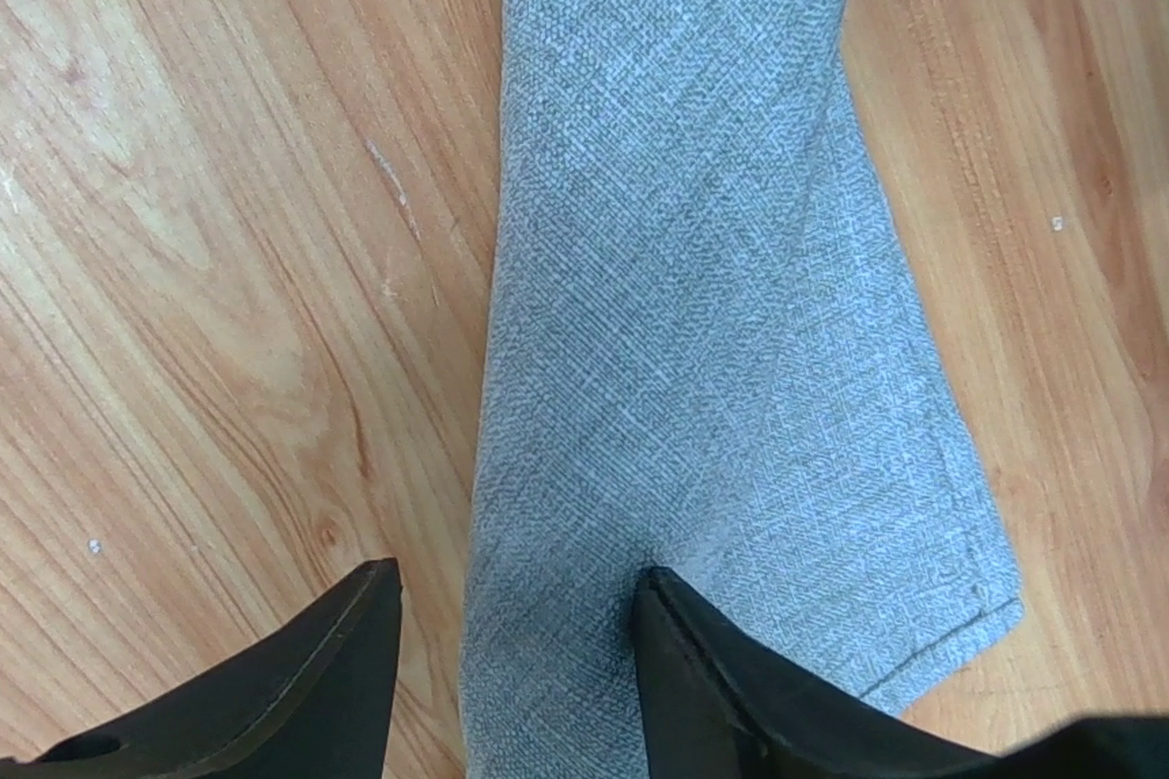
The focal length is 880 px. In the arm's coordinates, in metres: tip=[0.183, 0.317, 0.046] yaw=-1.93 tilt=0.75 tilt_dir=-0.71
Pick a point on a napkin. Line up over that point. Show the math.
Napkin: at (678, 307)
Spot straight below the gripper: (508, 582)
Error right in the image ≈ 0.029 m
Error up in the image ≈ 0.046 m
Image right, in the arm's axes = (cos(yaw), sin(yaw)) = (cos(-1.93), sin(-1.93)) = (-0.352, -0.936)
Image up, in the arm's axes = (-sin(yaw), cos(yaw)) = (0.936, -0.352)
Move = error right * image right + error up * image up = 0.029 * (-0.352, -0.936) + 0.046 * (0.936, -0.352) = (0.033, -0.043) m
New position = tip + move = (0.183, 0.317) + (0.033, -0.043) = (0.216, 0.274) m
Distance to move = sqrt(0.033^2 + (-0.043)^2) = 0.054 m
Lined up already (within 0.02 m)? 0.054 >= 0.02, so no
